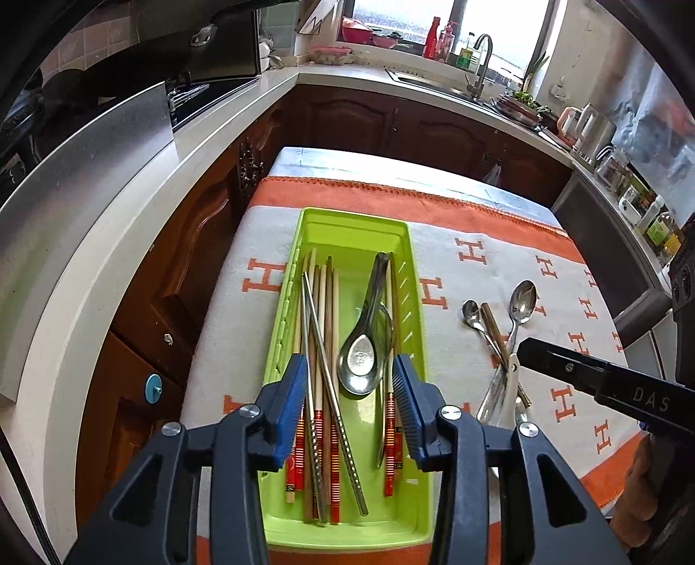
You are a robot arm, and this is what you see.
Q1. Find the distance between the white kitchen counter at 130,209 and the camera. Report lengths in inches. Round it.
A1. 7 in.

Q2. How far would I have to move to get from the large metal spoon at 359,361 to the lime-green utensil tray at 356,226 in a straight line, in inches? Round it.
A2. 6 in.

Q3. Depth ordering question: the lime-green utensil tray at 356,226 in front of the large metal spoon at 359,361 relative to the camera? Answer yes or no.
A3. No.

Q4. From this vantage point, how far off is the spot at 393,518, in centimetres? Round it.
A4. 15 cm.

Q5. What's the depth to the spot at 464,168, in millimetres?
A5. 827 mm.

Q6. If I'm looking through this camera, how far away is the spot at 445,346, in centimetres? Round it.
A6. 25 cm.

